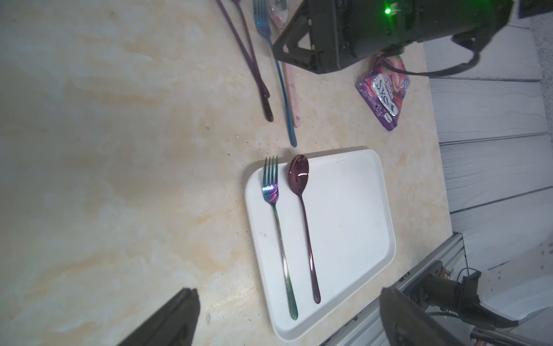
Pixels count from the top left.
**Question:** 0.27m — is the spot at pixel <62, 75> closer than that to the camera?
Options: Yes | No
**Answer:** Yes

**Question:** Depth of the spot at pixel <395, 30> from the viewer?
Options: 0.048m | 0.088m | 0.161m | 0.026m
**Answer:** 0.161m

**Question:** Estimate the distance from the camera to the spot at pixel <459, 298>.
Options: 0.392m | 0.247m
**Answer:** 0.392m

**Question:** Looking at this photo, what's the depth of the spot at pixel <242, 283>?
Options: 0.455m | 0.227m | 1.831m | 0.913m
**Answer:** 0.227m

